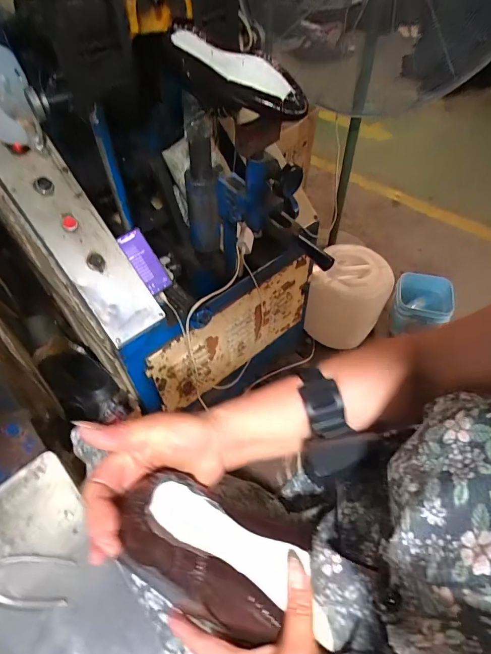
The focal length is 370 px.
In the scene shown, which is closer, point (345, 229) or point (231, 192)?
point (231, 192)

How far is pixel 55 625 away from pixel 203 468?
267 millimetres

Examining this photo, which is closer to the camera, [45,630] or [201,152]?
[45,630]

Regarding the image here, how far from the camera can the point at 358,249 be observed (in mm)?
1437

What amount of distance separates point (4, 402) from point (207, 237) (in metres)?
0.554

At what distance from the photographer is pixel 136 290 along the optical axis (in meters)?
0.820

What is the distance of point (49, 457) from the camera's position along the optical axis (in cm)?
51.1

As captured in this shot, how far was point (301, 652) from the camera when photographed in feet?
0.867

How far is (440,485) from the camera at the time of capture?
0.215 m

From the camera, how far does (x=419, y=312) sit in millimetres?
1466

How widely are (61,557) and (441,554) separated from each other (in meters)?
0.419

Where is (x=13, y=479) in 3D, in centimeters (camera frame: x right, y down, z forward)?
(-30.7, 20.2, 49.5)

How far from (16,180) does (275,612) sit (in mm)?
827

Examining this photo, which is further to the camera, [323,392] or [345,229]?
[345,229]

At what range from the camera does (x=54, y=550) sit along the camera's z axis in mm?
439

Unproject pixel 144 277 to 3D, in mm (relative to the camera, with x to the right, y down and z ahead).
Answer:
(-239, -117, 885)

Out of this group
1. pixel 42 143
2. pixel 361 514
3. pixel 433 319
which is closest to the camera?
pixel 361 514

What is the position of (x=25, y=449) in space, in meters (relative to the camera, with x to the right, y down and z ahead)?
(-0.352, 0.197, 0.600)

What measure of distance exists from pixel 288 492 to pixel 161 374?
0.532 metres

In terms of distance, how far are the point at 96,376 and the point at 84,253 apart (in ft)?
1.150

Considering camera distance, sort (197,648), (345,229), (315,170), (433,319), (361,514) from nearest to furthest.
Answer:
(197,648) < (361,514) < (433,319) < (345,229) < (315,170)

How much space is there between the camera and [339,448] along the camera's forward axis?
33.1 cm

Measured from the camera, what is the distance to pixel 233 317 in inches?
39.81
